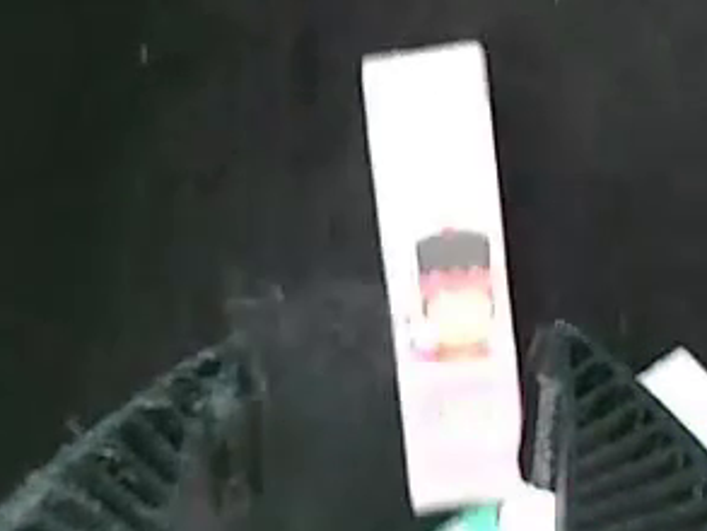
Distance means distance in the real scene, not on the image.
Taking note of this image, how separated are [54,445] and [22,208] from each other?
37 mm

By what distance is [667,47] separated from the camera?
0.520ft

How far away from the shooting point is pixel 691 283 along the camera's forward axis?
0.538 ft

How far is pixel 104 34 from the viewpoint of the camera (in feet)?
0.527

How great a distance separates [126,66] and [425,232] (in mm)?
52

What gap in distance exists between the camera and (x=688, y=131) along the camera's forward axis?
16.0cm

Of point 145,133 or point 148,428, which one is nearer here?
point 148,428

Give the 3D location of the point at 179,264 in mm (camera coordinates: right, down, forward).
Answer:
(-26, 0, 165)

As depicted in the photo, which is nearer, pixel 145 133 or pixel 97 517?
pixel 97 517

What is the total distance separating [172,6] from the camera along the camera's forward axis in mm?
160

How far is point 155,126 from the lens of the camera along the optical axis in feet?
0.533

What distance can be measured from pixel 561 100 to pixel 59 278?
80 mm

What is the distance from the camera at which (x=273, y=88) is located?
16.1cm

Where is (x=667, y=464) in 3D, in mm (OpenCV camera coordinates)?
(31, 20, 110)

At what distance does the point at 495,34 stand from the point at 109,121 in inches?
2.31

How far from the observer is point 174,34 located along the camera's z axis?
0.526 feet

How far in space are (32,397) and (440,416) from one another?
64mm

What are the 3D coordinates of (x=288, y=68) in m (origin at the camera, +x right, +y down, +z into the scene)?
(-0.010, -0.029, 0.161)

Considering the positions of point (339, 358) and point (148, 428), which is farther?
point (339, 358)

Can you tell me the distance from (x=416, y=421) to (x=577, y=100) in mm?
53

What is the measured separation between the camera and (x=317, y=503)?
170mm
